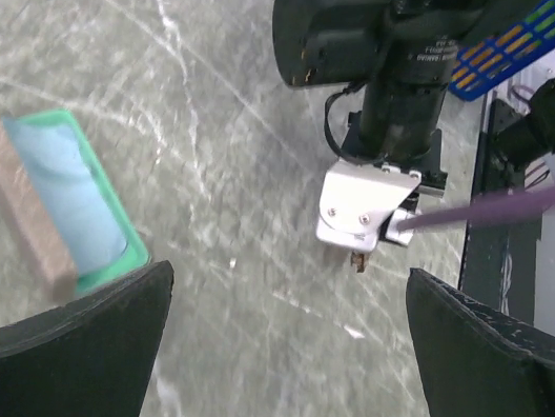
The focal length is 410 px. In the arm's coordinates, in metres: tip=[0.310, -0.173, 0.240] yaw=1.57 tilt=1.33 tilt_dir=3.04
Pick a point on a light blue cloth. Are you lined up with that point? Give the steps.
Light blue cloth: at (59, 174)
Spot straight below the gripper: (197, 353)
Error right in the picture ≈ -0.134 m
Error up in the picture ≈ 0.136 m
Picture right, in the arm's axes = (cos(yaw), sin(yaw)) = (cos(1.57), sin(1.57)) = (0.001, 1.000)
Picture up, in the arm's axes = (-sin(yaw), cos(yaw)) = (-1.000, 0.001)
Move = error right · picture right + error up · picture up = -0.134 · (0.001, 1.000) + 0.136 · (-1.000, 0.001) = (-0.136, -0.134) m
Target = tip + move = (0.310, -0.173) + (-0.136, -0.134) = (0.174, -0.307) m
Length of the move = √((-0.136)² + (-0.134)²) = 0.191 m
Lined up (within 0.02 m)? 0.191 ≥ 0.02, so no
